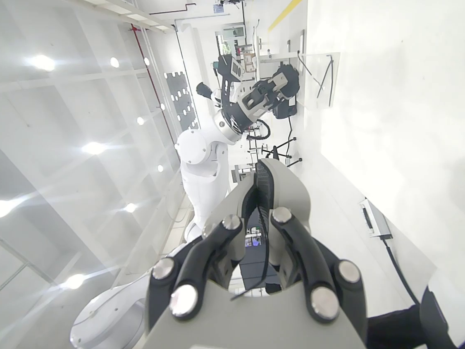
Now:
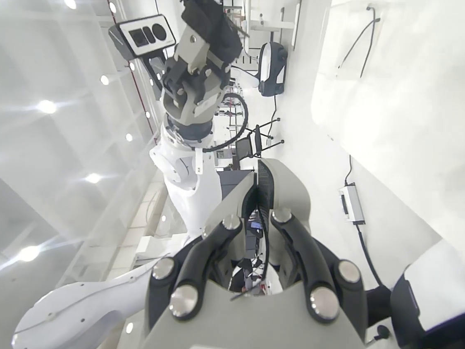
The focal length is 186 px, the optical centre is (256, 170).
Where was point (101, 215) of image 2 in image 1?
[136, 242]
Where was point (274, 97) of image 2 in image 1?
[288, 118]
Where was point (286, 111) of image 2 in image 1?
[301, 131]
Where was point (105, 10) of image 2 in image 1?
[141, 64]
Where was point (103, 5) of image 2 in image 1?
[140, 61]
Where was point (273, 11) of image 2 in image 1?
[280, 44]
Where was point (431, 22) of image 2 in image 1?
[362, 63]
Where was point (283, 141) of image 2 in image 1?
[301, 159]
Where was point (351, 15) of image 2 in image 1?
[320, 57]
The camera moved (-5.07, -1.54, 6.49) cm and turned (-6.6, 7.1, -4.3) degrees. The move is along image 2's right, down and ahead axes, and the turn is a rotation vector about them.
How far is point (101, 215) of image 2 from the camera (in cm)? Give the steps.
Match in image 1: (136, 242)
Lens distortion: small
Corrected for the turn = (136, 242) rotated by (6.6, -7.1, 4.3) degrees = (101, 213)
Disparity in y = 213 - 215 = -2 px, too small to triangulate
Estimated depth: about 482.1 cm
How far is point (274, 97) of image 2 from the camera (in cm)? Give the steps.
Match in image 1: (288, 118)
Lens distortion: small
Corrected for the turn = (288, 118) rotated by (6.6, -7.1, 4.3) degrees = (270, 97)
Disparity in x = 270 - 274 = -4 px, too small to triangulate
Estimated depth: about 316.5 cm
